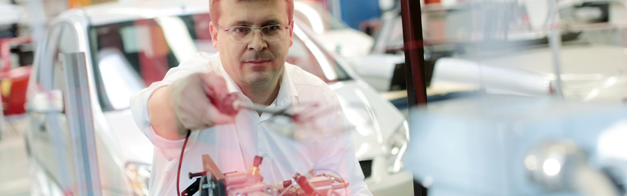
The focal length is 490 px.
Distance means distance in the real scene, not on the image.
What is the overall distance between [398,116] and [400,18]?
2.06ft

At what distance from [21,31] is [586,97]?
4.60 ft

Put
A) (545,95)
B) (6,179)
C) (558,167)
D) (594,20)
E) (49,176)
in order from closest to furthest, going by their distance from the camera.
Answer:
(558,167)
(545,95)
(49,176)
(594,20)
(6,179)

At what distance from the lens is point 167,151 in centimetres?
90

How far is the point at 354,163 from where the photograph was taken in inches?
44.2

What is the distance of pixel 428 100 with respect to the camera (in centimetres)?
119

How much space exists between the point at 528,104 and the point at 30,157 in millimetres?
2089

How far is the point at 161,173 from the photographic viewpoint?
94cm

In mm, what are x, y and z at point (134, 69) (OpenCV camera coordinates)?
(-430, -68, 1187)

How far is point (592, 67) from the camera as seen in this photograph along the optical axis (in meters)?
2.11

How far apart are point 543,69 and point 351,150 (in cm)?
60

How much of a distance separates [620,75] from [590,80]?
428mm

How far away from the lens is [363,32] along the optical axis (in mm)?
2209

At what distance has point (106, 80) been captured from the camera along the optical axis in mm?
1335

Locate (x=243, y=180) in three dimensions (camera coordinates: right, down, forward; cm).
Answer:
(-12, 14, 86)

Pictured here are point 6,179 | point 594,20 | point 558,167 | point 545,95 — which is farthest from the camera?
point 6,179

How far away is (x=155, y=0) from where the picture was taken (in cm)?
117

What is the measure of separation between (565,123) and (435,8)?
74cm

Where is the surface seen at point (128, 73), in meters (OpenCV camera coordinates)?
(-0.45, -0.06, 1.20)

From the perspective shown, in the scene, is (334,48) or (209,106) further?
(334,48)

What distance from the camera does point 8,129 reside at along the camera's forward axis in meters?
3.03

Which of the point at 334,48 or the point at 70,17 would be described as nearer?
the point at 70,17

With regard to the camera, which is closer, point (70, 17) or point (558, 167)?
point (558, 167)
